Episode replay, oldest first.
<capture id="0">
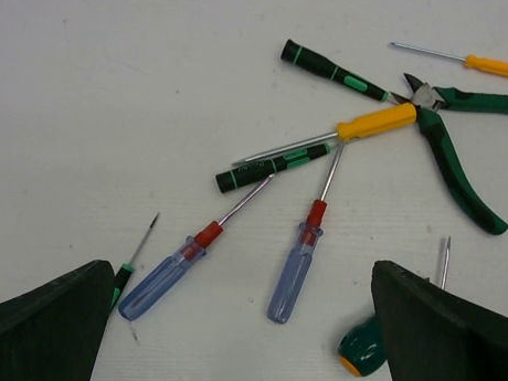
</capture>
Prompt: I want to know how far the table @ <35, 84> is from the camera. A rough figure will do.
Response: Maybe 38 cm.

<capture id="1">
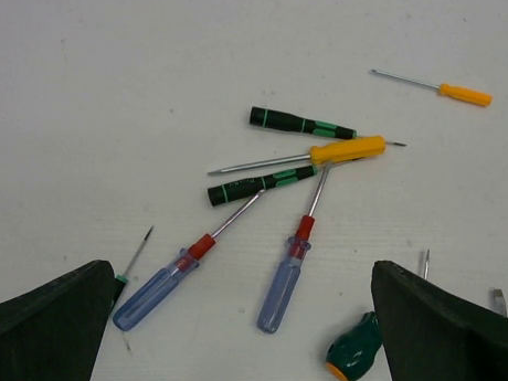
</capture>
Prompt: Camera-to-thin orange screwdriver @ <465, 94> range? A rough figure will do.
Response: 41 cm, roughly.

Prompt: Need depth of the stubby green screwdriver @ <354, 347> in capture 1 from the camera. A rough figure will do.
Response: About 33 cm.

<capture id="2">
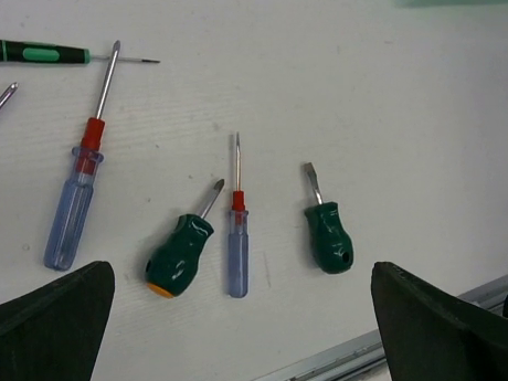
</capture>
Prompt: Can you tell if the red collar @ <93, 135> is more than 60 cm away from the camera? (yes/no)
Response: No

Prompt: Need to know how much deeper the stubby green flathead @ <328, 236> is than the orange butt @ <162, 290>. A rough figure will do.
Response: The stubby green flathead @ <328, 236> sits 6 cm further back.

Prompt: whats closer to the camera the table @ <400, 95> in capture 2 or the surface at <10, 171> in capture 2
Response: The surface at <10, 171> in capture 2, by the look of it.

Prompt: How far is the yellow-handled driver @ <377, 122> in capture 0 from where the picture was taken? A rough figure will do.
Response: It's roughly 36 cm from the lens.

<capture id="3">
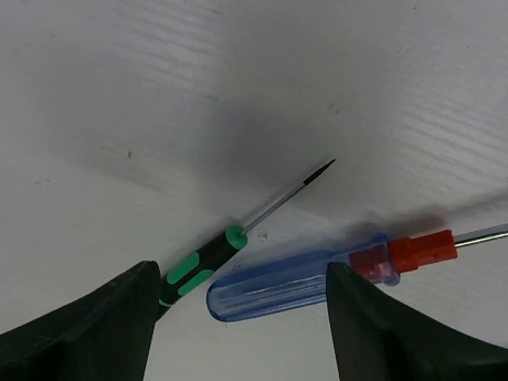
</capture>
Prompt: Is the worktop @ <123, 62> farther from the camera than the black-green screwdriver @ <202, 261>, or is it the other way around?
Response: The black-green screwdriver lies farther out.

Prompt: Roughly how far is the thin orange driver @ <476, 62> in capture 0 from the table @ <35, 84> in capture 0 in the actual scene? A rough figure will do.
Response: I get 38 cm.

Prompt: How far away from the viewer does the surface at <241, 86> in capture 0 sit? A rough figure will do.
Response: That's 38 cm.

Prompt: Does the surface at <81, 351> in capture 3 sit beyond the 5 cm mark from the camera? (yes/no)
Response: Yes

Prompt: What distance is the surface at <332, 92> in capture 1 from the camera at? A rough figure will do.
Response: It's roughly 41 cm from the lens.

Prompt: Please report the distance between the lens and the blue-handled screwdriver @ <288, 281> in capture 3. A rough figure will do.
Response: Estimated at 17 cm.

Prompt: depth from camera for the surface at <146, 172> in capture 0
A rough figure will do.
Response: Around 36 cm.

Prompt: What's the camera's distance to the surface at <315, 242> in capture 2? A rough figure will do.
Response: The camera is 36 cm from the surface at <315, 242> in capture 2.

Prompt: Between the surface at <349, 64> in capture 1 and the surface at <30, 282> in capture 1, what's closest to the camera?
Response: Should be the surface at <30, 282> in capture 1.

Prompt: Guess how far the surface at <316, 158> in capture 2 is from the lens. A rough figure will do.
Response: Depth: 38 cm.

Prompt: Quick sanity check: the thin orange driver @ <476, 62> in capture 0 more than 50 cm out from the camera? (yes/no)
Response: No

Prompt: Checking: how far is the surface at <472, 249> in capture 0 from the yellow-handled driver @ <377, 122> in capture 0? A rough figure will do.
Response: 13 cm or so.

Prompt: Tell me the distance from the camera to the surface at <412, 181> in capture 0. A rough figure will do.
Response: I'd estimate 36 cm.

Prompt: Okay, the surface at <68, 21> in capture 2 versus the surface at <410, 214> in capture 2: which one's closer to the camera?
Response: The surface at <68, 21> in capture 2 is nearer.

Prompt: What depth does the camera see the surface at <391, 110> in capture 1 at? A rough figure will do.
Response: I'd say 41 cm.

